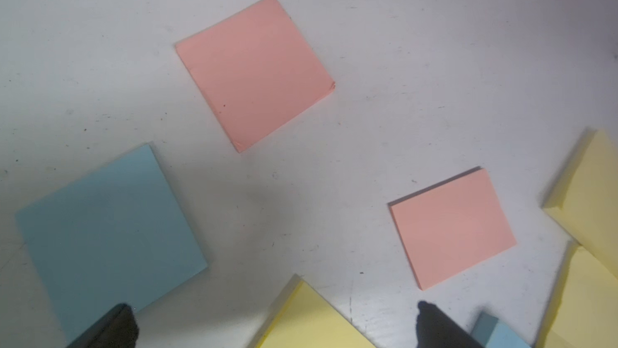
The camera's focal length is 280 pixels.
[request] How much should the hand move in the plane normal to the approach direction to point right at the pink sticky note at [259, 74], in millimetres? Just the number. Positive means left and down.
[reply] [15, -52]
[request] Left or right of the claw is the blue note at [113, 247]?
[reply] left
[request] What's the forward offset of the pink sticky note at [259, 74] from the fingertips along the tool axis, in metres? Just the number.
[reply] 0.128
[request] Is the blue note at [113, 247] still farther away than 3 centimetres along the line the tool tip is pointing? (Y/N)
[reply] Y
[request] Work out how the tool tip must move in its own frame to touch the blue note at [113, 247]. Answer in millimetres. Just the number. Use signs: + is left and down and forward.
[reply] [94, 23, 56]
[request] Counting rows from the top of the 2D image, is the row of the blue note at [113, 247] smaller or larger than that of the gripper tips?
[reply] smaller
